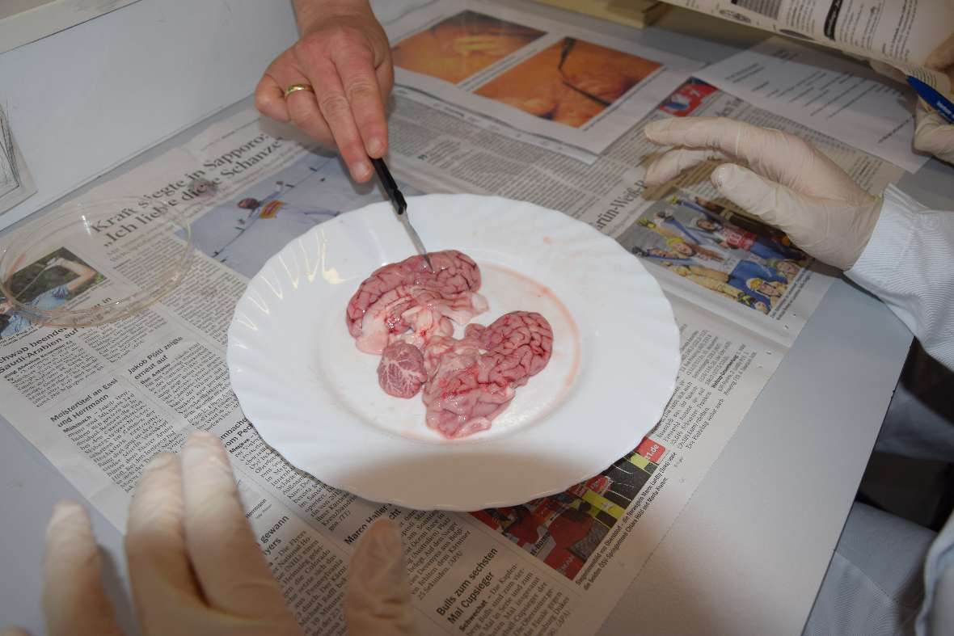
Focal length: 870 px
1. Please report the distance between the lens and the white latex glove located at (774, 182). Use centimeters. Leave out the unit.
52.8
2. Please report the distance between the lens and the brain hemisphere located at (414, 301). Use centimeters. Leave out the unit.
50.5
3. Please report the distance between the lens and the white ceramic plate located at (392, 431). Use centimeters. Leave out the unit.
45.7
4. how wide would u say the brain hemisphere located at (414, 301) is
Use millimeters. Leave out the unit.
47
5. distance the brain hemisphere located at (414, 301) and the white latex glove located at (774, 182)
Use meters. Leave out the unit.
0.229
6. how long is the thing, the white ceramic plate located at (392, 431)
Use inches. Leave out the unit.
9.6
